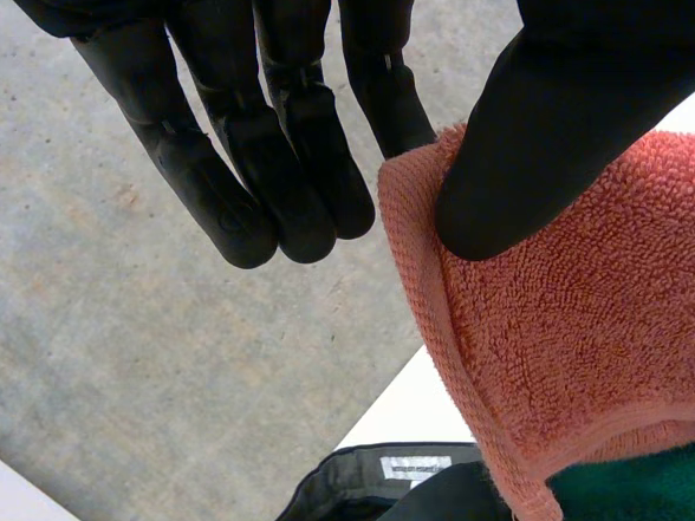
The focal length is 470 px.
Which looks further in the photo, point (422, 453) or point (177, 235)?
point (177, 235)

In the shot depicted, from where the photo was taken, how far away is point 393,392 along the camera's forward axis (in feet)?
1.96

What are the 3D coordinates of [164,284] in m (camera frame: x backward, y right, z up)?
(-0.579, -0.226, -0.029)

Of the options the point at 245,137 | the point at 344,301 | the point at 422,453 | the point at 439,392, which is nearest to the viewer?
the point at 245,137

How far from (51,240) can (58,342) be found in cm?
12.2

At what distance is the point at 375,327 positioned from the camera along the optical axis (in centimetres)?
62.5

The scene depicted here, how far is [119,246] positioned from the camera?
0.57 meters

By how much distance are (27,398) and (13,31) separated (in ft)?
1.42

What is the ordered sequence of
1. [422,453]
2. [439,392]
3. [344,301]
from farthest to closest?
[344,301] → [439,392] → [422,453]

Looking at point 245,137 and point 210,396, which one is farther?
point 210,396

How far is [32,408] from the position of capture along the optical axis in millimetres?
552

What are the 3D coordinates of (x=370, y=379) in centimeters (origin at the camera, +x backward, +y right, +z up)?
(-62.3, 3.1, -16.1)

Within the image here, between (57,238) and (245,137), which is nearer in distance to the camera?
(245,137)

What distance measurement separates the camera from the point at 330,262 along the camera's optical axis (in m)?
0.61

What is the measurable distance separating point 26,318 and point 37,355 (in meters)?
0.04

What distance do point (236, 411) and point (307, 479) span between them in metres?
0.26

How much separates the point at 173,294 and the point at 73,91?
0.27 meters

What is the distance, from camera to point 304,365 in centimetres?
60.8

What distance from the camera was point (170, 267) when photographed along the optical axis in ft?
1.91

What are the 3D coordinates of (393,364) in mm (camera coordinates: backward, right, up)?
(-628, 62, -142)

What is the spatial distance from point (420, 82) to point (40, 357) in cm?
59.9

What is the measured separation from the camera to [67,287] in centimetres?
56.0

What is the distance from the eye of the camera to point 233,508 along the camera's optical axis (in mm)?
590
